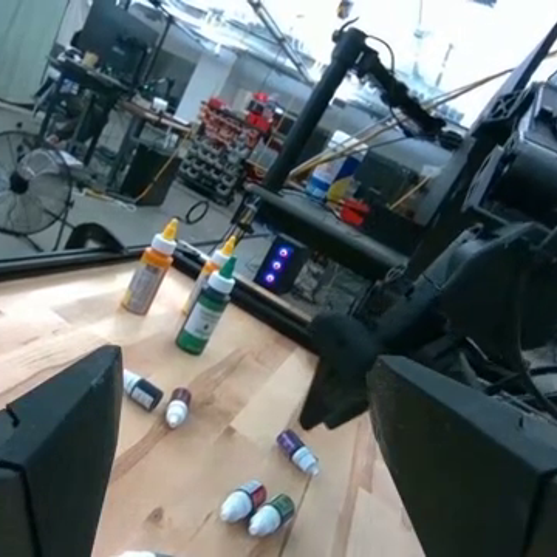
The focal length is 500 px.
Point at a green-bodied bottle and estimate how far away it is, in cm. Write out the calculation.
Position in the image: (206, 311)
Edge pixels: (185, 350), (235, 258)
Span in pixels = sqrt((235 - 185)^2 + (350 - 258)^2) = 105 px
Real span ≈ 12.3 cm
Distance = focal length * real span / span in pixels = 500 * 12.3 / 105 = 58.6 cm
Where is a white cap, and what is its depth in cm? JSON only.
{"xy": [175, 409], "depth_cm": 43.2}
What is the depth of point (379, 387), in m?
0.101
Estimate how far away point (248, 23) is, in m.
4.338
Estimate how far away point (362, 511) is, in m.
0.457
